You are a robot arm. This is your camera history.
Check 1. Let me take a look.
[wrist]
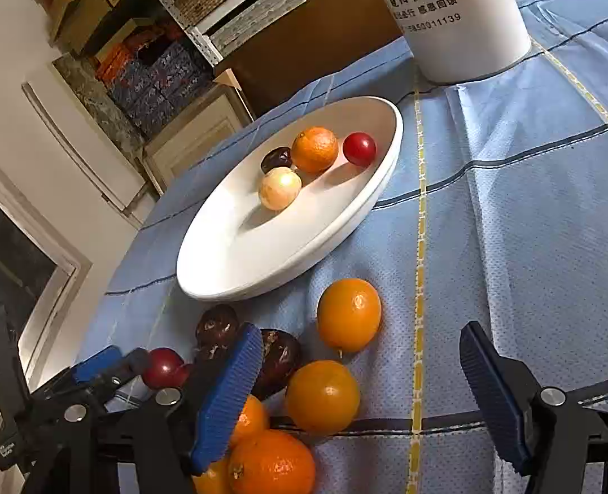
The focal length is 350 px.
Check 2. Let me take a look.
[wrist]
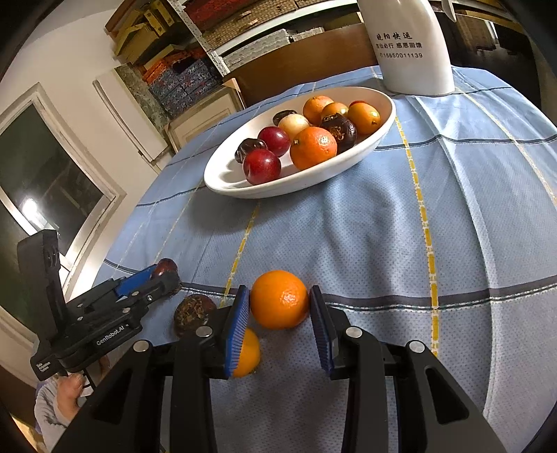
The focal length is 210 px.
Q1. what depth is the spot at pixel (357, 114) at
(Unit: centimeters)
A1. 18.8 cm

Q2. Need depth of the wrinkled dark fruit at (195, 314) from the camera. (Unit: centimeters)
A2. 14.5 cm

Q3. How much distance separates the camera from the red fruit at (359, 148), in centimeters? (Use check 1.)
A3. 28.3 cm

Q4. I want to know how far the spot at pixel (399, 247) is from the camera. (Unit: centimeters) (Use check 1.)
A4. 22.0 cm

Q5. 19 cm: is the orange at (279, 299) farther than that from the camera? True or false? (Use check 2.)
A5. false

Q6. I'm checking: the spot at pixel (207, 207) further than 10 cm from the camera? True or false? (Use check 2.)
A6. true

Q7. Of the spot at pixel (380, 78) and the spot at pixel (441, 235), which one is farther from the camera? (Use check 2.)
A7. the spot at pixel (380, 78)

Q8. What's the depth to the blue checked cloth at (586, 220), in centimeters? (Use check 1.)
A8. 14.0 cm

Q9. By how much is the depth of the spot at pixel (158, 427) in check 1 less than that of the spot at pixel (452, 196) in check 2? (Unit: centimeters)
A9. 5.7 cm

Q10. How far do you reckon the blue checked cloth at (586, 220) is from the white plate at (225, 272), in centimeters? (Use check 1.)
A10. 29.3 cm

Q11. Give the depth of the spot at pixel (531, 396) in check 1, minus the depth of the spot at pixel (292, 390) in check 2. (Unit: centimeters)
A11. -3.7 cm

